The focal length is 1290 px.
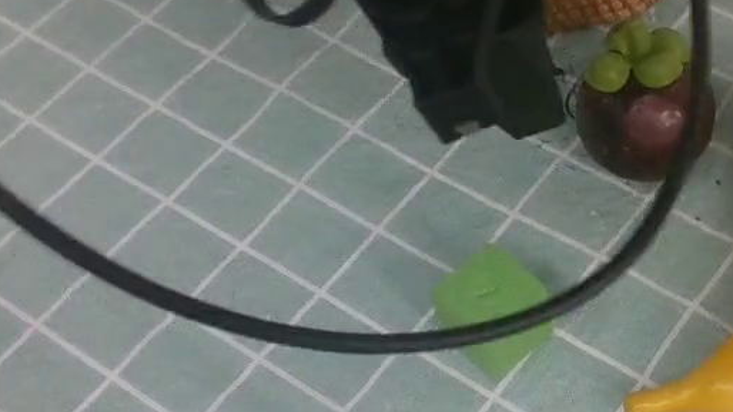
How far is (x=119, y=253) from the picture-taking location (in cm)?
61.9

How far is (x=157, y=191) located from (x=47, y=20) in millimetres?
146

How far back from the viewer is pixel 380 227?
59.8cm

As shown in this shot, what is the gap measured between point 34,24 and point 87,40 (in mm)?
35

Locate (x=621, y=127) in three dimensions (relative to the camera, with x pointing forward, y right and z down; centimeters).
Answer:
(55.6, 11.0, -3.4)

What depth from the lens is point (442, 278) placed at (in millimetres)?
574

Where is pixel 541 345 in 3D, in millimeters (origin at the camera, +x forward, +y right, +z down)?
(542, 73, 59)

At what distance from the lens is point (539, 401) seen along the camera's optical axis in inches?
20.74

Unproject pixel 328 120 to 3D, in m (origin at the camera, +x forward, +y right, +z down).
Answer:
(0.644, -0.018, -0.042)

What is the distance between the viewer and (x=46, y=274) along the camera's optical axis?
2.032 feet

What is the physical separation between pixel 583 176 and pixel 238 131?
173 mm

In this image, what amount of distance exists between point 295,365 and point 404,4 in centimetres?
21.1

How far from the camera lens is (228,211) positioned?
0.621m

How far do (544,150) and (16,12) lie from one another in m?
0.307

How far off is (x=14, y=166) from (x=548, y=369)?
0.952 feet

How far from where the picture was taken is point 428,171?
0.613 meters

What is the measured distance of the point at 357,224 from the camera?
0.602 meters

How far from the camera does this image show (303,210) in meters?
0.614
